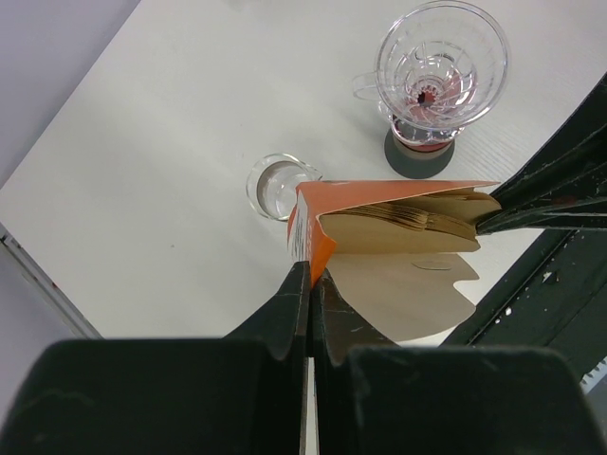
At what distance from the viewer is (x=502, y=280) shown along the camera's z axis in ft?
1.547

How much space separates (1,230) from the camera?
66.4 cm

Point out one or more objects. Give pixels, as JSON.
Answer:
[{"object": "clear plastic dripper", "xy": [439, 71]}]

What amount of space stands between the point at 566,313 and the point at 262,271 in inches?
15.59

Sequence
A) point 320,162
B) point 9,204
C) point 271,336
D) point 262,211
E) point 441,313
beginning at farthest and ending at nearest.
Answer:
point 9,204 → point 320,162 → point 262,211 → point 441,313 → point 271,336

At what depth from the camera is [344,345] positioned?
0.241 ft

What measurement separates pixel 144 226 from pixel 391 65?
0.445 m

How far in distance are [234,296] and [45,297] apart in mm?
372

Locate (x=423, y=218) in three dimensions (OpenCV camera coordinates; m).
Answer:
(0.064, -0.005, 0.204)

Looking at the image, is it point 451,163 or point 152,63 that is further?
point 152,63

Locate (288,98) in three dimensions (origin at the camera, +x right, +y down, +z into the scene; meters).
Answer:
(-0.029, -0.192, 0.547)

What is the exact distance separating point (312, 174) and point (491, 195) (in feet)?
0.710

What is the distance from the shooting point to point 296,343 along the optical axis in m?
0.076

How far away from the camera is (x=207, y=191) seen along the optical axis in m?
0.565

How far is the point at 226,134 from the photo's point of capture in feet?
1.851

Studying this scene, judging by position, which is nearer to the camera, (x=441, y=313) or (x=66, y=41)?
(x=441, y=313)

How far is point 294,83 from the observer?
0.546 meters

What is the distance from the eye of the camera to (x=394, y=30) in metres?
0.302
